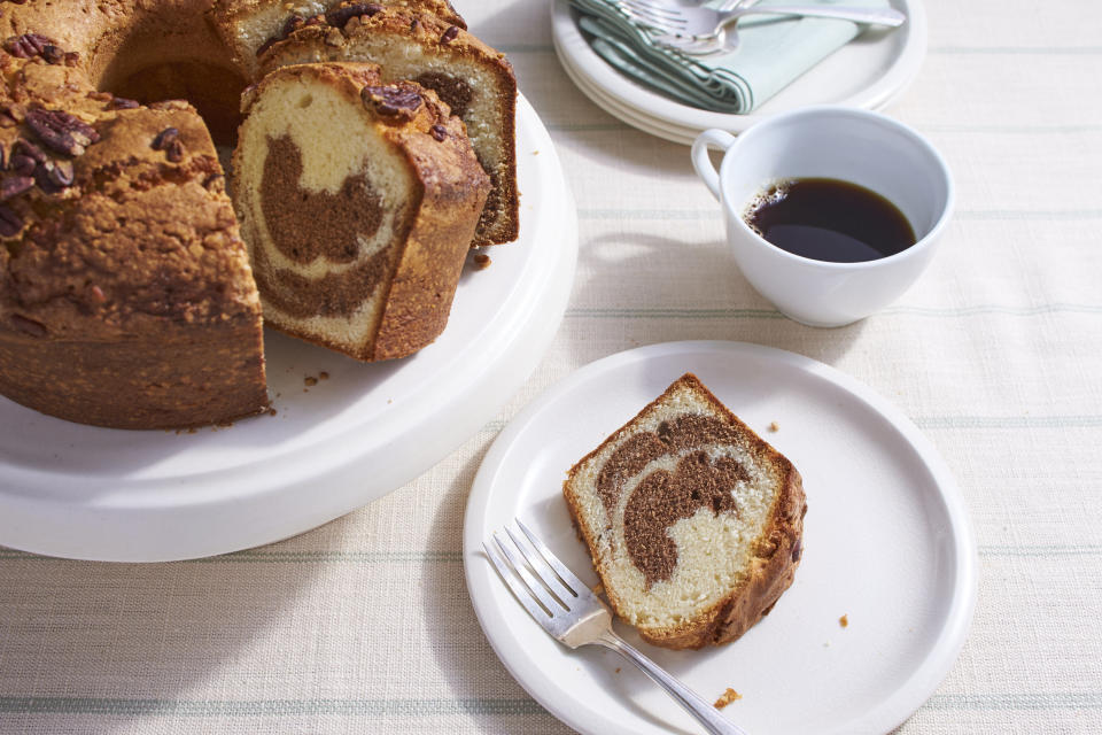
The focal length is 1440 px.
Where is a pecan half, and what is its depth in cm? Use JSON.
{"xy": [61, 131], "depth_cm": 44.9}
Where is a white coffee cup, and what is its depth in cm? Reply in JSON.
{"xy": [835, 159], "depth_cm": 62.5}
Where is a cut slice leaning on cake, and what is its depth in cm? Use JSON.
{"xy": [356, 206], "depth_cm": 47.6}
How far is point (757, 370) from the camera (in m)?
0.580
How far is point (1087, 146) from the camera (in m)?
0.701
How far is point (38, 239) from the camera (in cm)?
43.8
